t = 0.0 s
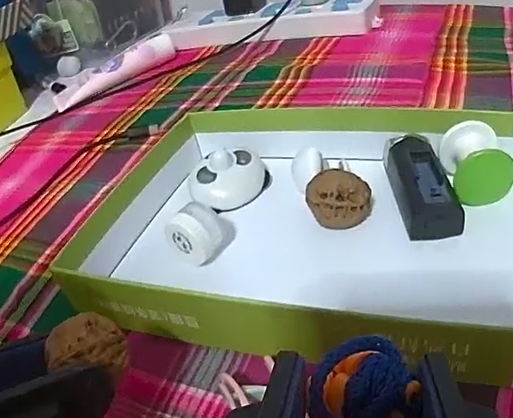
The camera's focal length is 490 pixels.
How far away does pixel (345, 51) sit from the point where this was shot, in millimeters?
445 millimeters.

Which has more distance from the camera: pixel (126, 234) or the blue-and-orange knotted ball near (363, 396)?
Pixel (126, 234).

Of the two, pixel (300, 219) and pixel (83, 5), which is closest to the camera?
Pixel (300, 219).

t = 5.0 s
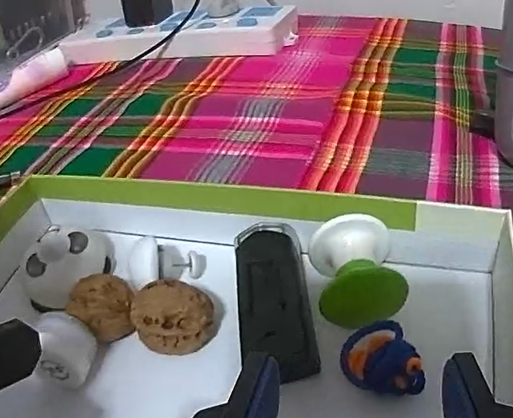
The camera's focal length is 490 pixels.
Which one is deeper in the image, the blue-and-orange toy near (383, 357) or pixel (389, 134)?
Pixel (389, 134).

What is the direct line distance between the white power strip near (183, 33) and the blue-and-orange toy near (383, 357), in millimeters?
376 millimeters.

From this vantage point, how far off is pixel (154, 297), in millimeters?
181 millimeters.

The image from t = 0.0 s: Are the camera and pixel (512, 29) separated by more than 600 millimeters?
No.

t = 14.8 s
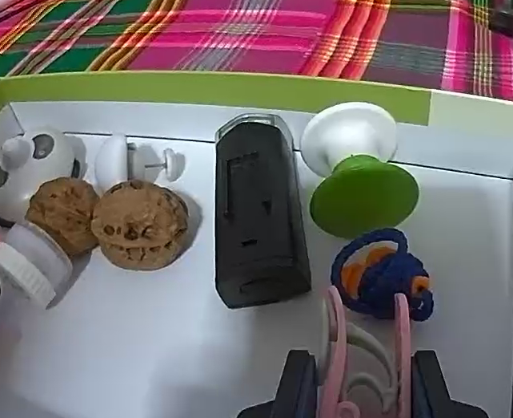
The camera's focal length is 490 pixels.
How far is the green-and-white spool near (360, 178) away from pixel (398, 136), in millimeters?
39 millimeters.

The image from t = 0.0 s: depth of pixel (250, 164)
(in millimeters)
283 millimeters.

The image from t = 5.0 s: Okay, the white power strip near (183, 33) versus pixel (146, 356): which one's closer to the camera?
Pixel (146, 356).

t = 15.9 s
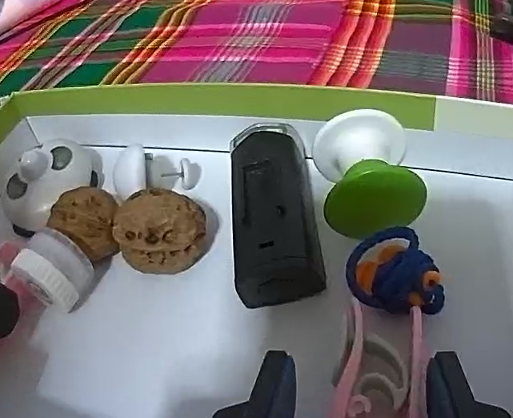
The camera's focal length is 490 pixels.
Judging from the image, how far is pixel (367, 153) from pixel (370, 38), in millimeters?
133 millimeters.

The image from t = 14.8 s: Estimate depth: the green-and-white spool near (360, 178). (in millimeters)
138 millimeters.

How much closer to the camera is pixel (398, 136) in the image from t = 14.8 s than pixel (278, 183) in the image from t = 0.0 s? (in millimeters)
122 millimeters.

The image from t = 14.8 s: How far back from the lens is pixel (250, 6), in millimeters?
290 millimeters.

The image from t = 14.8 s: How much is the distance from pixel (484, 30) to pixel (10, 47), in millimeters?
327 millimeters.

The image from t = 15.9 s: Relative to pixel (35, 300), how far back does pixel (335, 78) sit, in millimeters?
58 millimeters.

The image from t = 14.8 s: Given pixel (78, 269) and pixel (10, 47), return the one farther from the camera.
Pixel (10, 47).

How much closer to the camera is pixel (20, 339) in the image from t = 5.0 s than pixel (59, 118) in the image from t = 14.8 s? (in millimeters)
84 millimeters.

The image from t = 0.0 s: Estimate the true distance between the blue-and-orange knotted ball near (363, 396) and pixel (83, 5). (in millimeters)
634 millimeters.

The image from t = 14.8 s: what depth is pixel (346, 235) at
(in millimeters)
156 millimeters.

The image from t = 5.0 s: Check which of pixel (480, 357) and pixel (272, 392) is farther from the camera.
Pixel (480, 357).

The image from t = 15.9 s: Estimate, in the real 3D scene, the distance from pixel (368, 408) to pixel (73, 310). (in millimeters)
111 millimeters.

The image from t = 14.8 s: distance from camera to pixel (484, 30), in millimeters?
242 millimeters.

